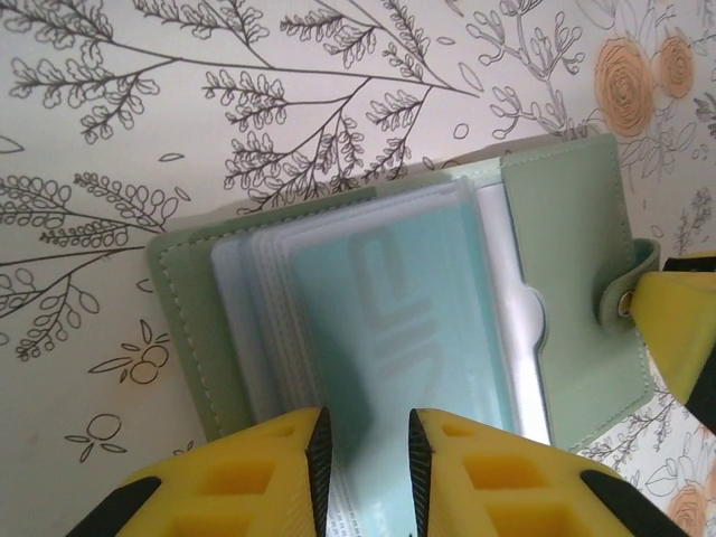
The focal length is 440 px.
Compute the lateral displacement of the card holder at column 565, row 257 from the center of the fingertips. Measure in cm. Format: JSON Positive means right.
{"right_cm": 6.7}
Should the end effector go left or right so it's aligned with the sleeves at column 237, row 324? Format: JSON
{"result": "left"}
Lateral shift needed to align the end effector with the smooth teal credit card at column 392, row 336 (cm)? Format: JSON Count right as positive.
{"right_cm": 0.6}
